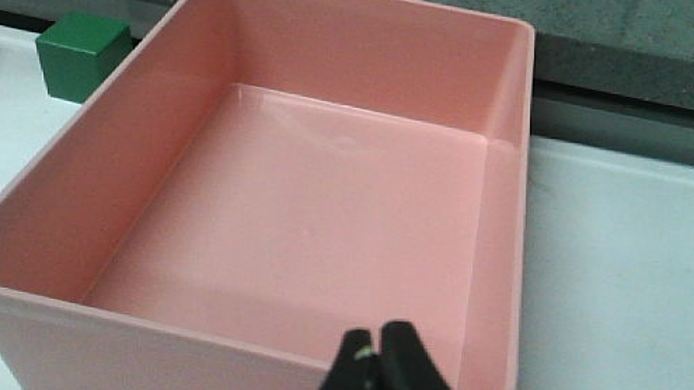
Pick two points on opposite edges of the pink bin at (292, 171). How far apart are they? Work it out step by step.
True size ≈ 23.8 cm
Edge pixels: (29, 165), (520, 263)
Size in the image = sqrt((520 - 29)^2 + (263 - 165)^2) = 501 px
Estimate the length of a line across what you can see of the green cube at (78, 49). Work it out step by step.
True size ≈ 6.9 cm
Edge pixels: (46, 85), (108, 18)
Size in the image = sqrt((108 - 46)^2 + (85 - 18)^2) = 91 px
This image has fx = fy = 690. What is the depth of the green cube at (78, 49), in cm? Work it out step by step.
Depth = focal length * true size / size in the image = 690 * 6.9 / 91 = 52.3 cm
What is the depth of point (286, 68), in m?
0.55
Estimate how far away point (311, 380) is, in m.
0.28
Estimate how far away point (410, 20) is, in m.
0.50
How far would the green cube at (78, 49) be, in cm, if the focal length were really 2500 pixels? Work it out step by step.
Depth = focal length * true size / size in the image = 2500 * 6.9 / 91 = 189.6 cm
